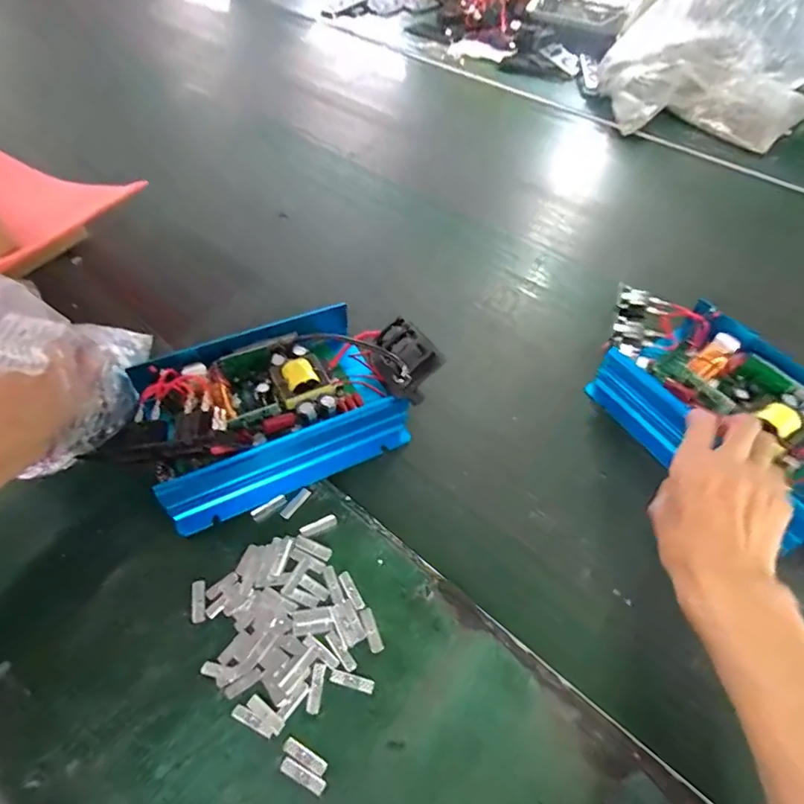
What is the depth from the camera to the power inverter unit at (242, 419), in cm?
44.0
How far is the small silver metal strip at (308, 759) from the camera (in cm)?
31.2
